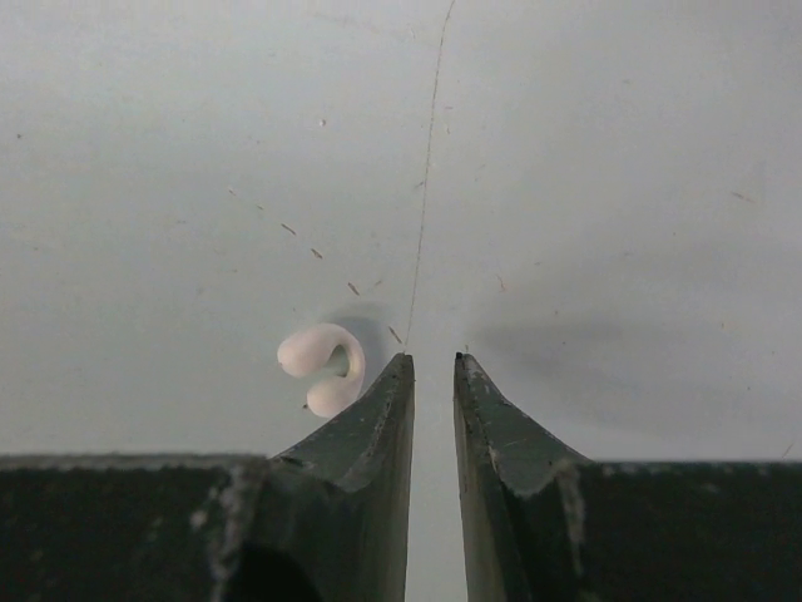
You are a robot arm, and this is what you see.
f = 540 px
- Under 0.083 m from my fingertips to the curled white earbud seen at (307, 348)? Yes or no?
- Yes.
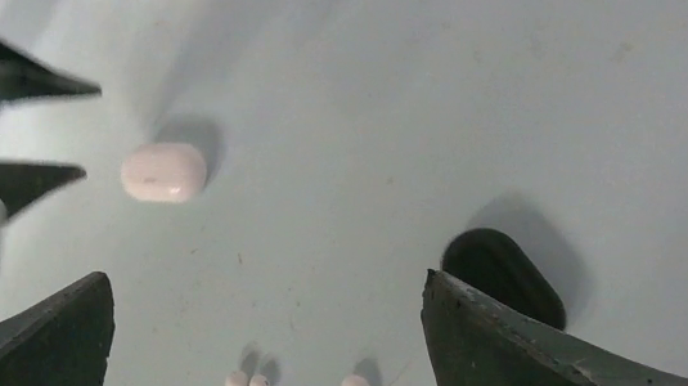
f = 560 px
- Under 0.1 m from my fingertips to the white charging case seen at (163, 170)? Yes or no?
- No.
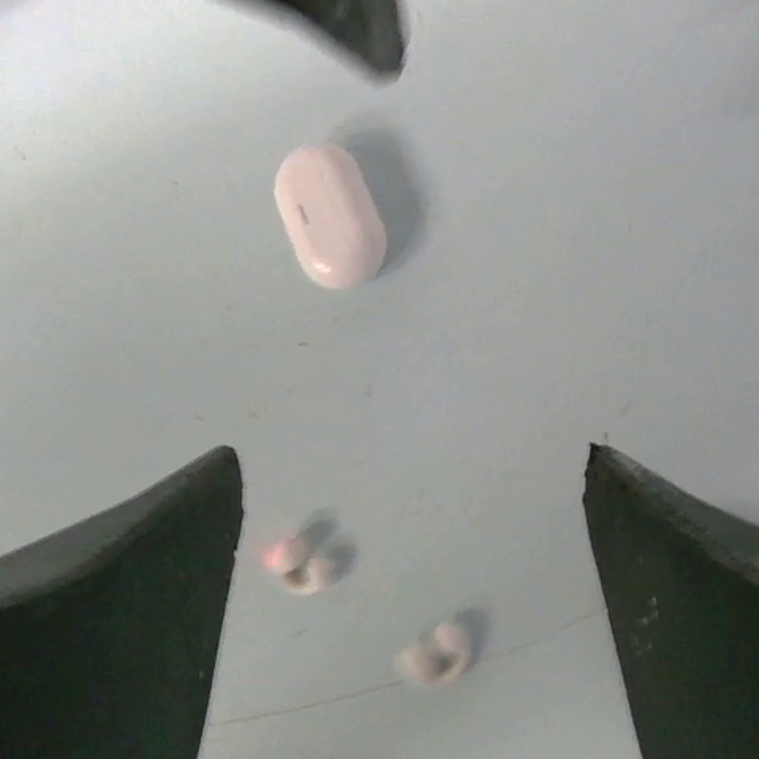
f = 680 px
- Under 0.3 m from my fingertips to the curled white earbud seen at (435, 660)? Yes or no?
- Yes.
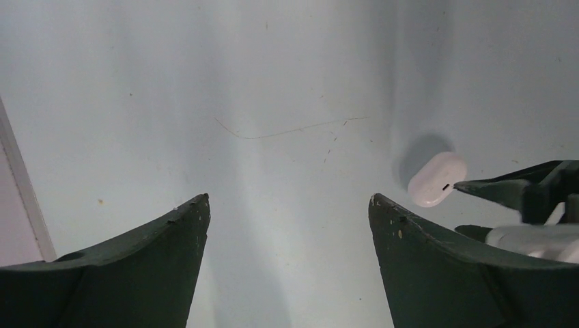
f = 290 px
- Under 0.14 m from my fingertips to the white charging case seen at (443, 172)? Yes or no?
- No.
